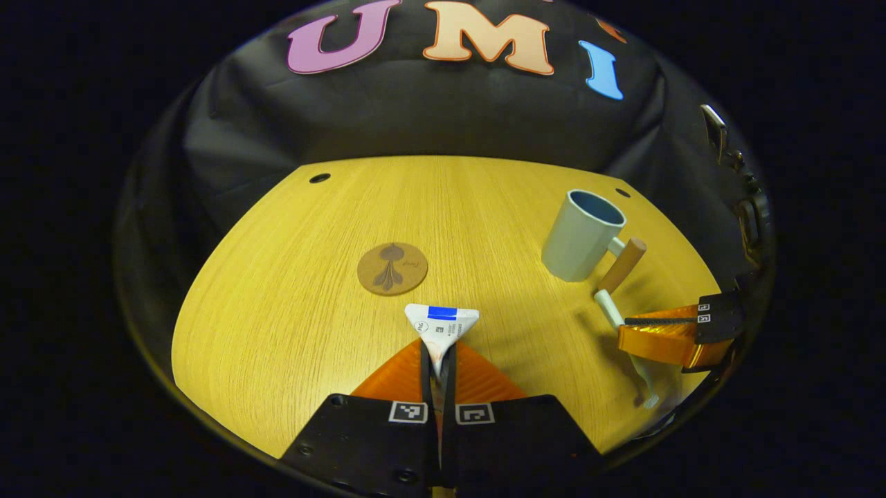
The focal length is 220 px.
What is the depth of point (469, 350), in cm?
12.6
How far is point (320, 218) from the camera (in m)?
0.333
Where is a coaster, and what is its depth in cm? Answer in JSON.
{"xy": [392, 268], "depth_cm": 25.0}
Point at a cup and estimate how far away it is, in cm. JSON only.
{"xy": [580, 235], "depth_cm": 20.1}
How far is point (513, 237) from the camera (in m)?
0.301
